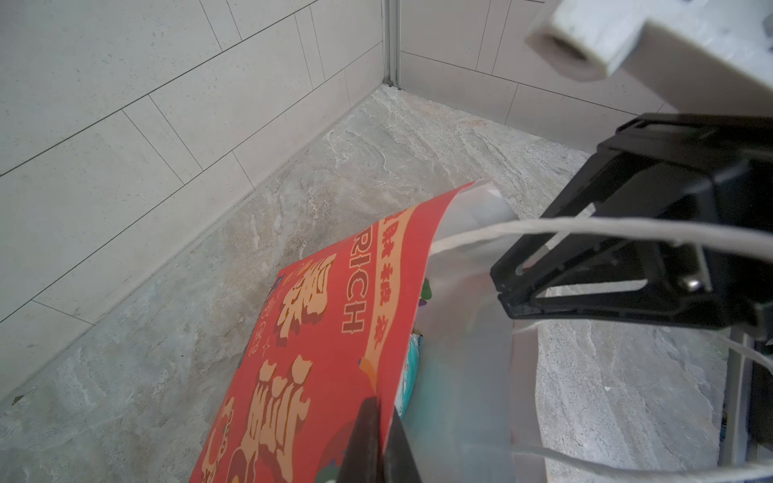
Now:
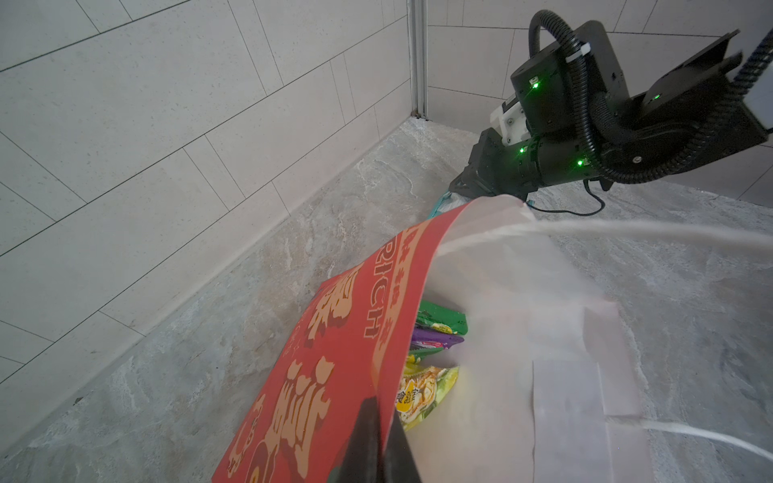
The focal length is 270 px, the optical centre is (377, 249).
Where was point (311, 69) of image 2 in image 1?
[273, 23]
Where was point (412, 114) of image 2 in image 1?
[384, 81]
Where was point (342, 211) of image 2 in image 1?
[312, 186]
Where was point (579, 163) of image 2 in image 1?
moved
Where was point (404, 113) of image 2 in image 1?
[376, 80]
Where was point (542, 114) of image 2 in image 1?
moved
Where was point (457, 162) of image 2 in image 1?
[430, 136]
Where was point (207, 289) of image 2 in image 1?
[165, 272]
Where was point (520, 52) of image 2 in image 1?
[496, 21]
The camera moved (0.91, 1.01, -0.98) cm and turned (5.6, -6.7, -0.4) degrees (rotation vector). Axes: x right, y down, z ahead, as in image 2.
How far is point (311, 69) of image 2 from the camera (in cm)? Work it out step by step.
In image 1: (273, 23)
Lens distortion: small, but non-square pixels can throw off triangulation
Estimated depth ≈ 49.9 cm
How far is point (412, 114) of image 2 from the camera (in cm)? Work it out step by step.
In image 1: (384, 81)
Lens distortion: small, but non-square pixels can throw off triangulation
Estimated depth ≈ 73.2 cm
